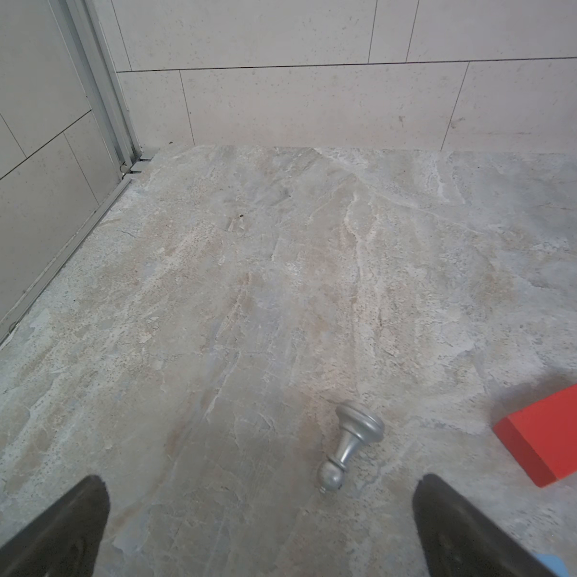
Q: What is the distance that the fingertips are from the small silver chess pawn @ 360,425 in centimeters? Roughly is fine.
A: 7
